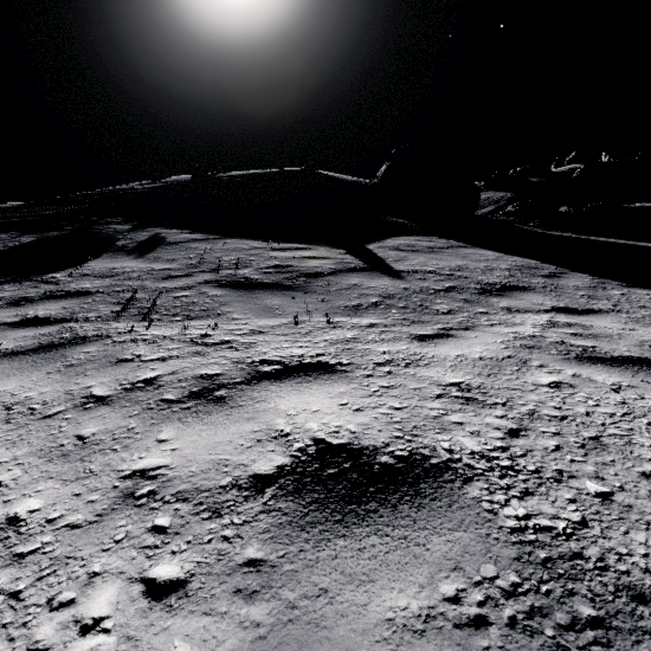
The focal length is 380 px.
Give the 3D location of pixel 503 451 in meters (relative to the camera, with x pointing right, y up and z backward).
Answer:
(0.67, -0.47, -1.38)

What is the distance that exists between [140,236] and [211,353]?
303 inches

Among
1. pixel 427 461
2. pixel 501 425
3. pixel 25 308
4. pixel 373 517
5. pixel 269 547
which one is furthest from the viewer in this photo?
pixel 25 308

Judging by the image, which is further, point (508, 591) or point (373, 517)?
point (373, 517)

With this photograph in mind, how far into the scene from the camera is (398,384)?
199 centimetres

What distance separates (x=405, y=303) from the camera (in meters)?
4.48

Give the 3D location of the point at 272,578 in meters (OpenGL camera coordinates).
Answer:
(-0.13, -0.64, -0.95)

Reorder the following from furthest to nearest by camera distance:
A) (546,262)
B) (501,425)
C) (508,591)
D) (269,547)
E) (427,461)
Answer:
(546,262), (501,425), (427,461), (269,547), (508,591)

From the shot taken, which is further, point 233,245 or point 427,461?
point 233,245

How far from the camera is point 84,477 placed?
141cm

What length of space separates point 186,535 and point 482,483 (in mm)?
920

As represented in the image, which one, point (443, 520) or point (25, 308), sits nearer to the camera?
point (443, 520)

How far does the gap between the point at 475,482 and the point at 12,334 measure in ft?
13.9

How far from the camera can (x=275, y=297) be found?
15.4 feet

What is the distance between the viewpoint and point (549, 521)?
3.46 feet

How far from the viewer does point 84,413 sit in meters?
1.91

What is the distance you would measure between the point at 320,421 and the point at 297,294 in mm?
3351

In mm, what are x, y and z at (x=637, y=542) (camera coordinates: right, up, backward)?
(851, -593, -987)

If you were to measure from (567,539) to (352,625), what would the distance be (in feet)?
2.07

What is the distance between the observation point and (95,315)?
4134mm

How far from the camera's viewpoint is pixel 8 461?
62.2 inches

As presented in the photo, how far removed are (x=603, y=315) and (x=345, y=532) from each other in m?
4.34

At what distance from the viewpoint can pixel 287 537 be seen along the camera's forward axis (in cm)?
106
